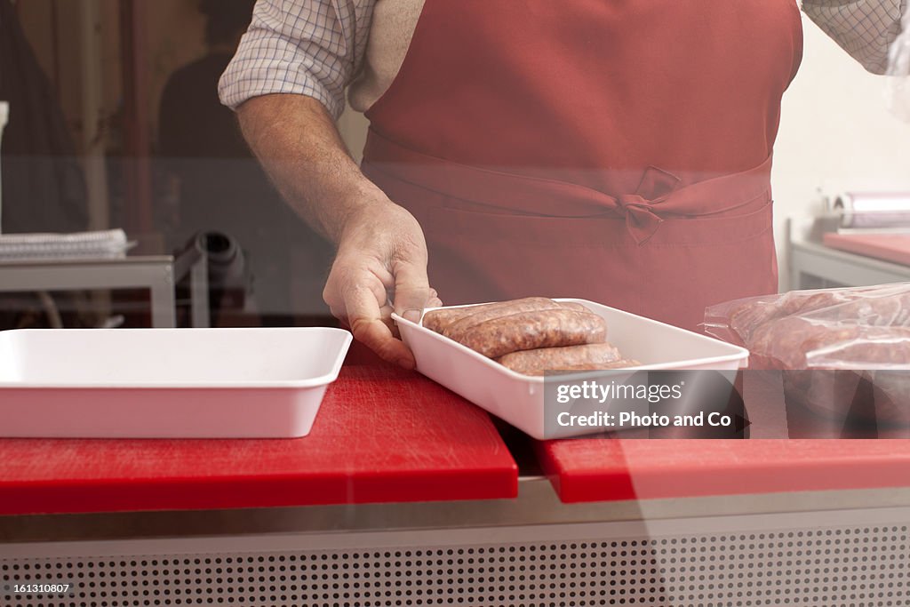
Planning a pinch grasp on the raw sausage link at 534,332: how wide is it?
About 2.9cm, judging by the image.
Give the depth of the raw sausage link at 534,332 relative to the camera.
103.1cm.
